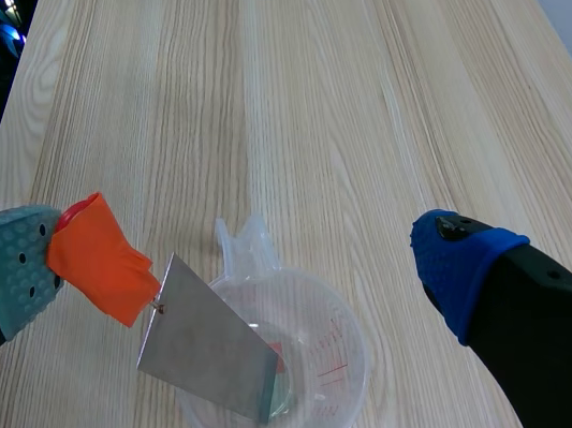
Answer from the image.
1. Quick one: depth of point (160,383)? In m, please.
0.259 m
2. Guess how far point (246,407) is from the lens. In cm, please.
22.2 cm
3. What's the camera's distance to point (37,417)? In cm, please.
24.0 cm
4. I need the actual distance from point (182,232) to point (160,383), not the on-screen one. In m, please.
0.106 m
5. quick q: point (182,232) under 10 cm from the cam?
no
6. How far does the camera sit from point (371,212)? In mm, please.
344 mm
